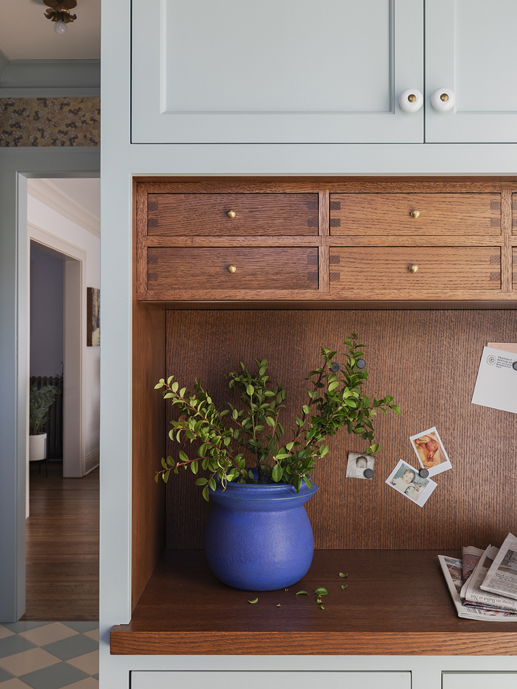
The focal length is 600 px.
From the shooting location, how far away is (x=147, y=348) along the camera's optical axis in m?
1.21

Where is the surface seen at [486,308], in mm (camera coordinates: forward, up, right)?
(1350, 83, 524)

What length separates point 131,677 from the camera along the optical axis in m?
1.04

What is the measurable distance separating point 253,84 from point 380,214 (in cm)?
32

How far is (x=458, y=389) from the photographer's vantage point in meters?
1.39

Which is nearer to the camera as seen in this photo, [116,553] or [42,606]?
[116,553]

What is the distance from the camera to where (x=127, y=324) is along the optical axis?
106 cm

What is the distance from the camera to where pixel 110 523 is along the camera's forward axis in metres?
1.05

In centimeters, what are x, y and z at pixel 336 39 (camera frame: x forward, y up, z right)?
(104, 54, 14)

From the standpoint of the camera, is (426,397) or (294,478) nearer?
(294,478)

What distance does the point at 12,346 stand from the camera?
3160 mm

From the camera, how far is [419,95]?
1029mm

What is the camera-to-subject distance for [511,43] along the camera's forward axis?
104 cm

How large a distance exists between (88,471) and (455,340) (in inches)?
239

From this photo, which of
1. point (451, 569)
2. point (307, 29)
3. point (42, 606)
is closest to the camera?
point (307, 29)

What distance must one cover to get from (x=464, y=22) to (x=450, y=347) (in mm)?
684

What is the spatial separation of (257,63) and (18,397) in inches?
102

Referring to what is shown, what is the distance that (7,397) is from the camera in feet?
10.3

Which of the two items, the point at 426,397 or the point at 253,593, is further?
the point at 426,397

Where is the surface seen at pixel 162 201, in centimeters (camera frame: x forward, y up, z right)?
(109, 26, -17)

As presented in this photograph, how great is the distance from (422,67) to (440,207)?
0.25 metres

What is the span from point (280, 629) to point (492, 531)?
25.0 inches

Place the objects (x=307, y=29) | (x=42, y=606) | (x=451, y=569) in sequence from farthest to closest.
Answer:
(x=42, y=606)
(x=451, y=569)
(x=307, y=29)
